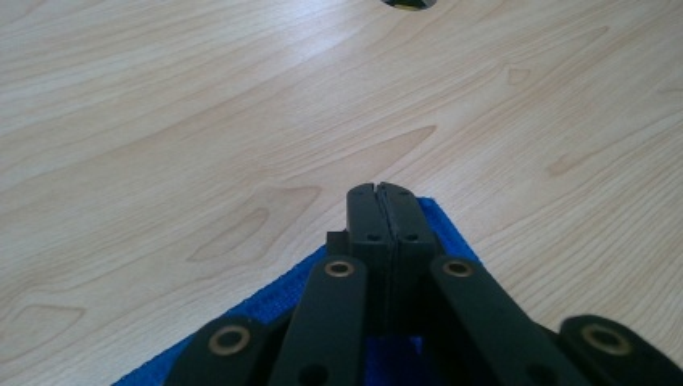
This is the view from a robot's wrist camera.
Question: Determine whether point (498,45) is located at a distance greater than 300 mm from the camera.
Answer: no

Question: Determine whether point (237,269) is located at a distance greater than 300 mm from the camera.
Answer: no

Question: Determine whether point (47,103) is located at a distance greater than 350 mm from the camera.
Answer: no

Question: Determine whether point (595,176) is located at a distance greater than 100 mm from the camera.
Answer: yes

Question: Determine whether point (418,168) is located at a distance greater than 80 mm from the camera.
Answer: yes

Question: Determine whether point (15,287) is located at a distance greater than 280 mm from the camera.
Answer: no

